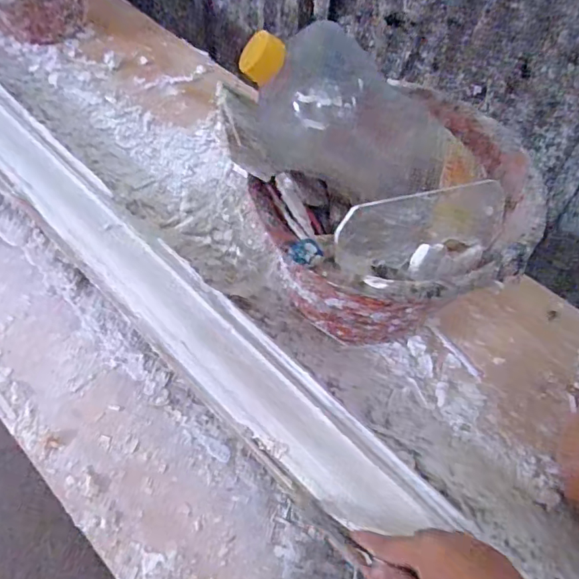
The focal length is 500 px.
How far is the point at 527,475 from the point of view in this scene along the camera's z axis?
533 millimetres

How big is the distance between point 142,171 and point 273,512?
1.675ft

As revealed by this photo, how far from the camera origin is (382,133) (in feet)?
1.448

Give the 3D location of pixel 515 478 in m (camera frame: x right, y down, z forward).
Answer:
(0.240, 0.201, 0.529)

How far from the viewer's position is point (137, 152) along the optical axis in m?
0.767

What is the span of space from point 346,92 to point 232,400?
302 mm

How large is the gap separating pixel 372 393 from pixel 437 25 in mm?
844

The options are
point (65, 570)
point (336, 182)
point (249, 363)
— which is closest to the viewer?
point (336, 182)

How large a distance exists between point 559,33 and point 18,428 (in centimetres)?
103.0

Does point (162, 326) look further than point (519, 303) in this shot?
No

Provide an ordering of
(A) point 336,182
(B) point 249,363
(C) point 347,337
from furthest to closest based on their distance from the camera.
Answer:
(C) point 347,337
(B) point 249,363
(A) point 336,182

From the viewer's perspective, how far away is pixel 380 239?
1.458 ft

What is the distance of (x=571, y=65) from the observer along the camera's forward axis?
2.925 ft

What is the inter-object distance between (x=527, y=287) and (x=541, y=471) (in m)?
0.240

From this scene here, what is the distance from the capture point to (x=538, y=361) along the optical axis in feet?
1.998

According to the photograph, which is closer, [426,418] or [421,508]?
[421,508]

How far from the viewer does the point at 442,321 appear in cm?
63.4

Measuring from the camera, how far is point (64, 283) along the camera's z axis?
631 mm

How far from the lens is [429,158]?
1.564 ft

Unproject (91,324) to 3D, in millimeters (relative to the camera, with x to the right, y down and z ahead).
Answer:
(-239, 43, 603)

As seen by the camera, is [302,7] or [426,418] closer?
[426,418]

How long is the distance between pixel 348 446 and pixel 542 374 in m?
0.284

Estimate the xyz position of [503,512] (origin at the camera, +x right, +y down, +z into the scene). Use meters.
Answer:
(0.215, 0.225, 0.501)
